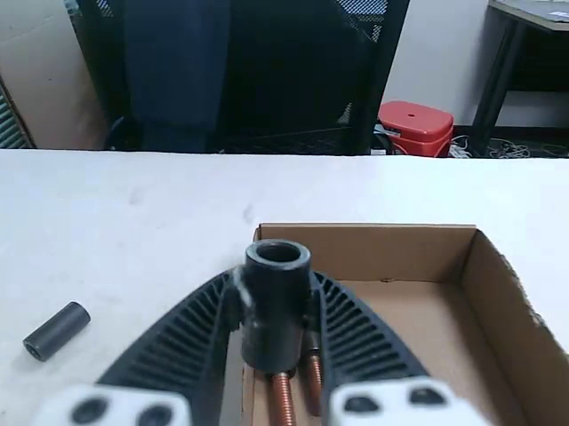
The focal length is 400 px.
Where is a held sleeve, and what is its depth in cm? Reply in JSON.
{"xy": [276, 311], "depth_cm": 11.9}
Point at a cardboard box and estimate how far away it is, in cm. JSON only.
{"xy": [471, 266], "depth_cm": 27.1}
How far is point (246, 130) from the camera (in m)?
0.617
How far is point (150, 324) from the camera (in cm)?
25.6
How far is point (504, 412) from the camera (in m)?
0.211
